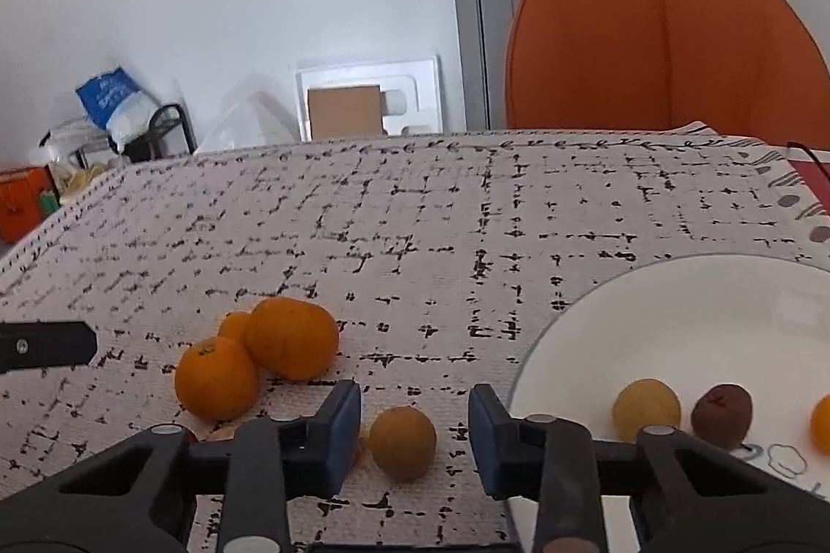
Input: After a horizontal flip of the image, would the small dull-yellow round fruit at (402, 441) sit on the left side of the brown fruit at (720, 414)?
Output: no
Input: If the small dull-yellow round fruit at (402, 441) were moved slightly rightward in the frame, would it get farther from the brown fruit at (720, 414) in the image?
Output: no
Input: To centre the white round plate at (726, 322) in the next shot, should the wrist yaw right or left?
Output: right
